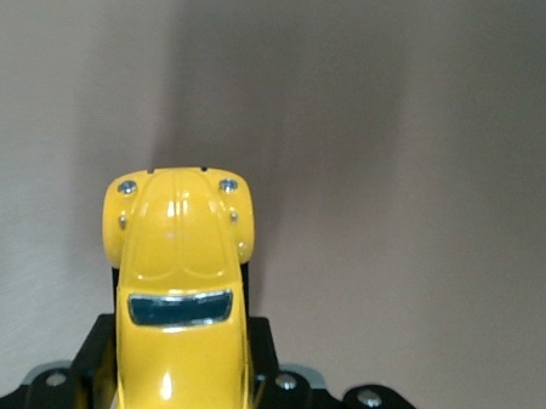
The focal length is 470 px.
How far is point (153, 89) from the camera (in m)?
0.21
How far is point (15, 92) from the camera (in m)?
0.20
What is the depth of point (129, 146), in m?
0.21
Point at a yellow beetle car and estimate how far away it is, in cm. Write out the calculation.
Location: (177, 223)
Endpoints: (115, 314), (245, 314)
Size in the image = 245 − 115 = 130 px
Real size ≈ 3.8 cm
Distance from the camera = focal length × real size / size in the image = 470 × 3.8 / 130 = 13.7 cm
